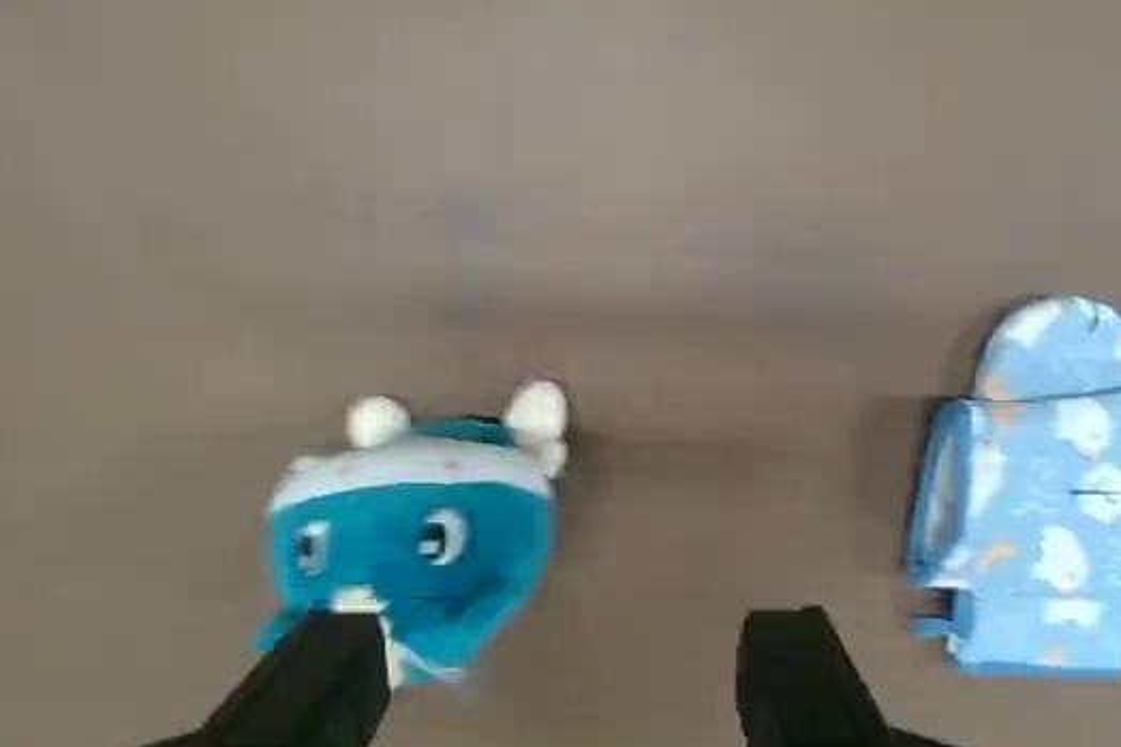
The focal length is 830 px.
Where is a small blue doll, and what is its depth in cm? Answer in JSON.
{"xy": [424, 529], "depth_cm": 36.6}
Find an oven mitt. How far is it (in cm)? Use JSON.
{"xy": [1075, 519], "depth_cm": 52.5}
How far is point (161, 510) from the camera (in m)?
0.54
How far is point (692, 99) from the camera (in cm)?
50.1
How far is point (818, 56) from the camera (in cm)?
49.9
